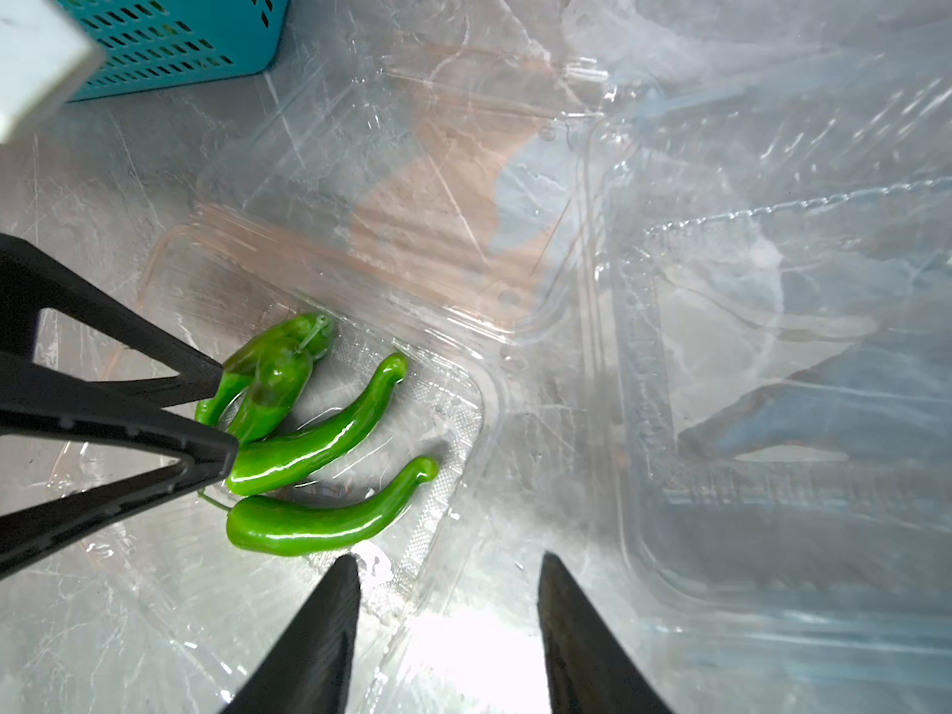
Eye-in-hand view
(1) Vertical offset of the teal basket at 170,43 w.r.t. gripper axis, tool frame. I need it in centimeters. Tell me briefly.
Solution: 13.3 centimeters up relative to the gripper axis.
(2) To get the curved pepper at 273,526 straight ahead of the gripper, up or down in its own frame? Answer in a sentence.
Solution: Shift down.
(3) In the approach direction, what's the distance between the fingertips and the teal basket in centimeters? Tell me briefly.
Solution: 21.9 centimeters in the pointing direction.
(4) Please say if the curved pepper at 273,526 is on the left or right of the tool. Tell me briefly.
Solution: Left, that's it.
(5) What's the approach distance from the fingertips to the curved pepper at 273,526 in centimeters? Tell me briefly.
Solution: 6.5 centimeters.
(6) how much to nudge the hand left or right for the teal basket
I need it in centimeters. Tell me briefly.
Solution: About 16.3 centimeters to the left.
